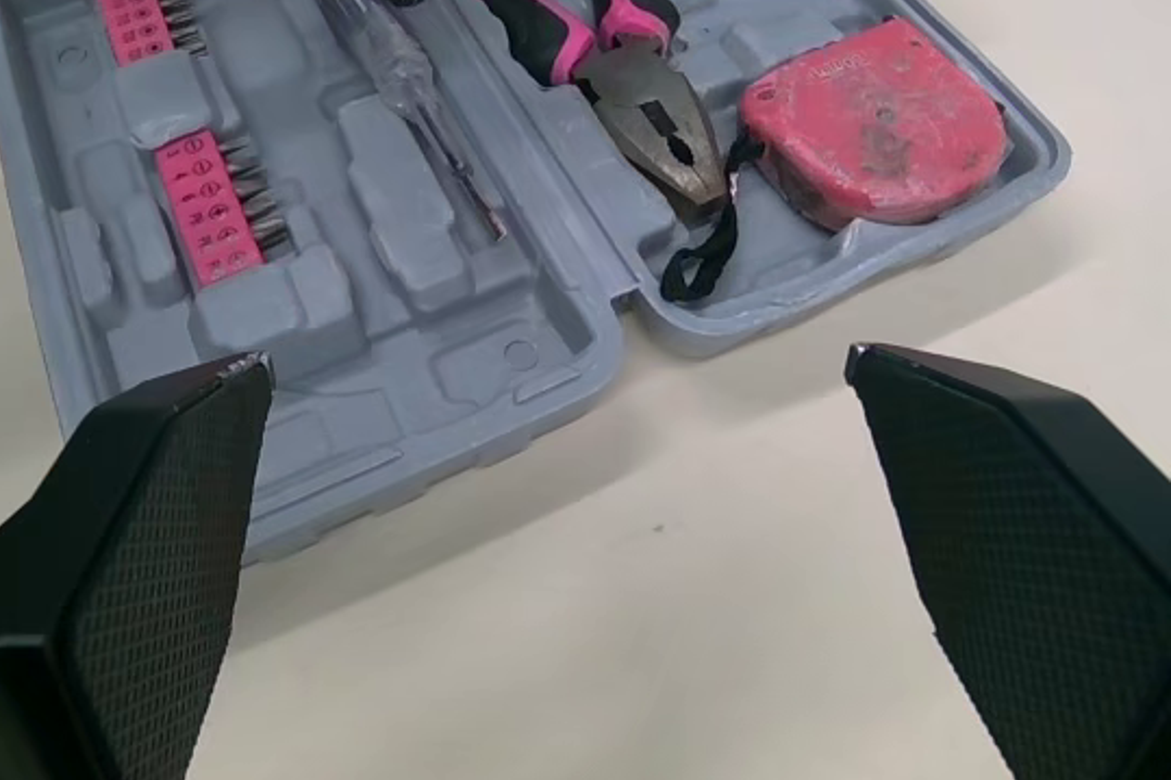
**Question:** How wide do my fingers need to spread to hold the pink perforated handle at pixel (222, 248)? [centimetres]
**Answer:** About 1.5 centimetres, judging by the image.

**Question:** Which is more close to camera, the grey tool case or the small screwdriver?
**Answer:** The closer one is the grey tool case.

